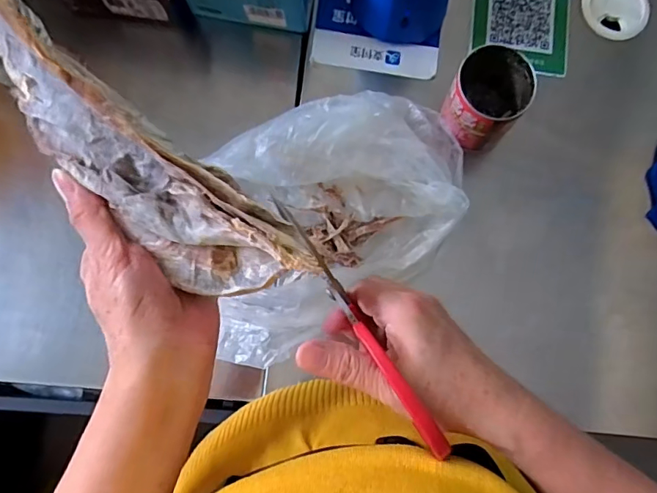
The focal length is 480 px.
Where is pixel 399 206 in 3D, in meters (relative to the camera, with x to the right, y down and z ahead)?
(0.062, -0.034, 0.413)

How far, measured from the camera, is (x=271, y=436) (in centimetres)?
30.5

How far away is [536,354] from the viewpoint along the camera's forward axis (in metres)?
0.412

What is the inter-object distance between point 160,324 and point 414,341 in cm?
13.7

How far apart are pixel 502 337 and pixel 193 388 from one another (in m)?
0.280

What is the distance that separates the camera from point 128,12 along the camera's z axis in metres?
0.460

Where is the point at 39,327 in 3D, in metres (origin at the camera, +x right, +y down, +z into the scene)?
(-0.239, 0.069, 0.422)

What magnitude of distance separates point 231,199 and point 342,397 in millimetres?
155

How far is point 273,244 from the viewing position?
24.8 centimetres

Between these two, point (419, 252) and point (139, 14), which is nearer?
point (419, 252)

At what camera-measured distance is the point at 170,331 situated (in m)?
0.267

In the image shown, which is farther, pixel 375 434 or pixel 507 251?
pixel 507 251

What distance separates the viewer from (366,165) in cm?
40.7

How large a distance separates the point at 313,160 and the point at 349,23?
0.541 ft

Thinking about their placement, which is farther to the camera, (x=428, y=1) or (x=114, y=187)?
(x=428, y=1)

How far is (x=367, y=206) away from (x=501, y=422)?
22.5 cm

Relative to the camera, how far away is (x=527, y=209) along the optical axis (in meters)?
0.449

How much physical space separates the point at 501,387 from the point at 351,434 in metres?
0.103

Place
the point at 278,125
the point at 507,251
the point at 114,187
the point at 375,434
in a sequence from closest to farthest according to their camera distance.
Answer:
the point at 114,187, the point at 375,434, the point at 278,125, the point at 507,251

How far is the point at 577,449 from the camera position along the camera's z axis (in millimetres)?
240

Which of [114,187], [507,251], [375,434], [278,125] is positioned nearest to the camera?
[114,187]

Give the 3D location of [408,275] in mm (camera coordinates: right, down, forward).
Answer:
(70, 25, 407)

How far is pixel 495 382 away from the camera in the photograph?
0.250 metres
